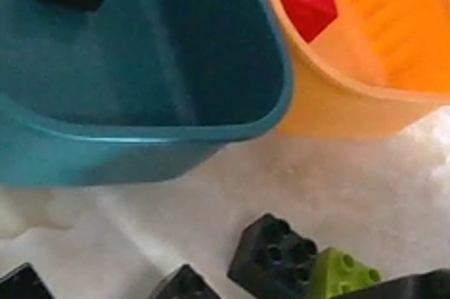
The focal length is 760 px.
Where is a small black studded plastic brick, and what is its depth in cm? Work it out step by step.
Pixel: (274, 259)
Opposite edges: (241, 238), (307, 286)
Size in pixels = √((307 − 241)² + (286 − 238)²) = 82 px
Actual size ≈ 3.7 cm
Depth = focal length × actual size / size in pixels = 760 × 3.7 / 82 = 34.3 cm
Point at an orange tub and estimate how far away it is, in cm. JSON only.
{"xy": [397, 58], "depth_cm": 48.0}
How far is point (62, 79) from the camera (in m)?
0.350
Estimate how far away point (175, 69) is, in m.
0.386
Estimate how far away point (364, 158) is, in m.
0.444
